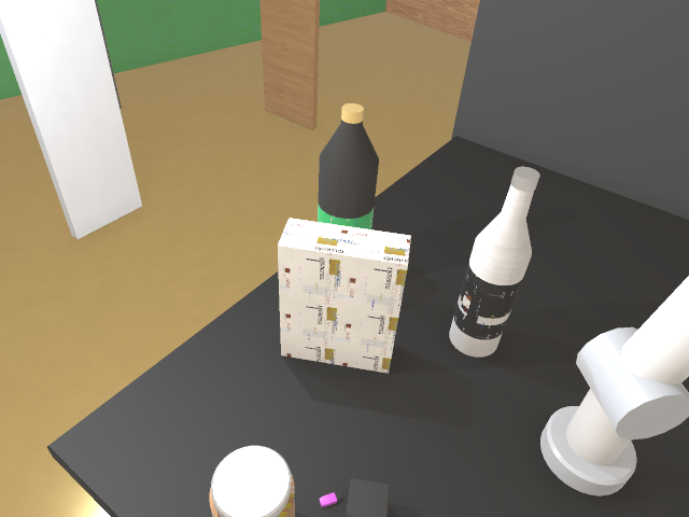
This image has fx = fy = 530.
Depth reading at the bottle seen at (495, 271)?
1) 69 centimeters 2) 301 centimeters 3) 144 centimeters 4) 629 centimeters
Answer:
1
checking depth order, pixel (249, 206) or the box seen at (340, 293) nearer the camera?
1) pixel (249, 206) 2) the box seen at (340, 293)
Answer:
2
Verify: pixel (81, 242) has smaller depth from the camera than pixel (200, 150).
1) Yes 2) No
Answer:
1
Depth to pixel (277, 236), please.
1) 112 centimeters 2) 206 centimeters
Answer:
2
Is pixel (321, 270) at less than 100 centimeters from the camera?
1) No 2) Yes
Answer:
2
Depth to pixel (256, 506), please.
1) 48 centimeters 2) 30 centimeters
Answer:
1
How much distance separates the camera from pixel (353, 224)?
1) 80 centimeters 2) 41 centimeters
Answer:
1
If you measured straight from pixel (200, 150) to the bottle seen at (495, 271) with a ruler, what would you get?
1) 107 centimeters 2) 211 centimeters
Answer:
2
